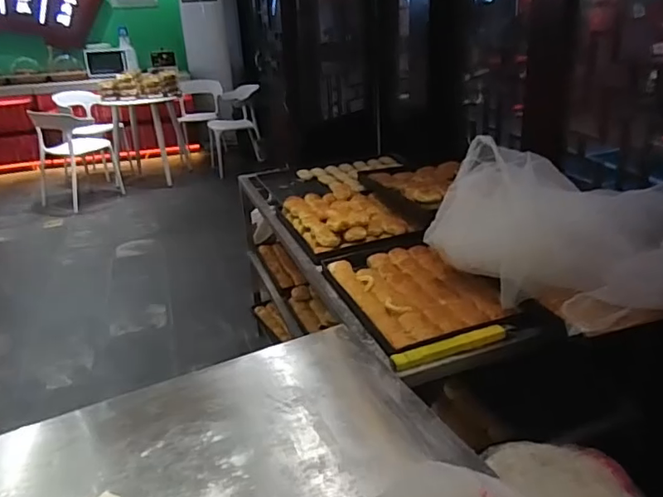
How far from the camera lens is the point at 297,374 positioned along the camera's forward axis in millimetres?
925

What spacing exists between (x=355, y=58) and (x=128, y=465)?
2125mm

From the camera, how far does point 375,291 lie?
1.19 meters

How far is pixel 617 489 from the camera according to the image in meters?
0.83

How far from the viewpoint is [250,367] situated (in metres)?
0.95

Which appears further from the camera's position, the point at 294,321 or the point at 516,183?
the point at 294,321

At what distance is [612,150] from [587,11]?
0.36 metres

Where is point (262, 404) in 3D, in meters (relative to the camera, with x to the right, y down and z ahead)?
(-0.108, 0.244, 0.860)

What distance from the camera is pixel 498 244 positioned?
1.07 m

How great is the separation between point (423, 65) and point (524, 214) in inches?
45.31

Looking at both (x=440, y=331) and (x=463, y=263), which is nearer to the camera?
(x=440, y=331)

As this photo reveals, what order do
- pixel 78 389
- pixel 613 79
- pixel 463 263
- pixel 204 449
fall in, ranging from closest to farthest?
pixel 204 449 < pixel 463 263 < pixel 613 79 < pixel 78 389

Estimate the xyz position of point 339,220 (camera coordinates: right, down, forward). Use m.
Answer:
(0.022, -0.075, 1.449)

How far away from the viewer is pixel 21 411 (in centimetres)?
204.7

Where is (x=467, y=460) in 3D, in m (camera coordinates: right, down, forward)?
(0.185, 0.288, 0.740)

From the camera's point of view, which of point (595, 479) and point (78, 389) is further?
point (78, 389)

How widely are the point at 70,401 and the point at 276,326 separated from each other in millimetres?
812

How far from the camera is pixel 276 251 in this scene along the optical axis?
2163mm

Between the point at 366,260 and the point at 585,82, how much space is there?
752 millimetres

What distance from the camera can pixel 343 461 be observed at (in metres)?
0.76

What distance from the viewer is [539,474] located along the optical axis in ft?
2.88

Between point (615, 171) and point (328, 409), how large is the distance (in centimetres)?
99.7

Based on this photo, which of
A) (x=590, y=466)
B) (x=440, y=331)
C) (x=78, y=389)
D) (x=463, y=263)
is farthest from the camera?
(x=78, y=389)
